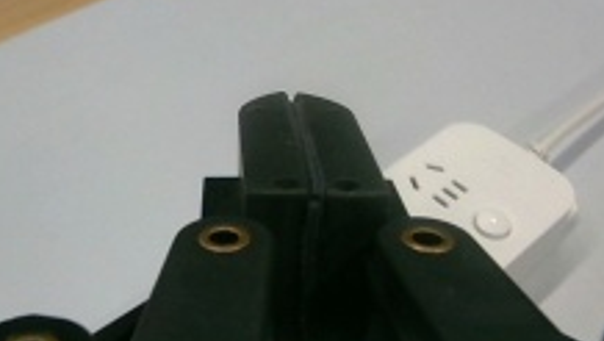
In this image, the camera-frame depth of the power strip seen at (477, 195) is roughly 271 mm.
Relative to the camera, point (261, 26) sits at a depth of 415 mm.
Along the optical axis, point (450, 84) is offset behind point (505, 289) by 299 mm.
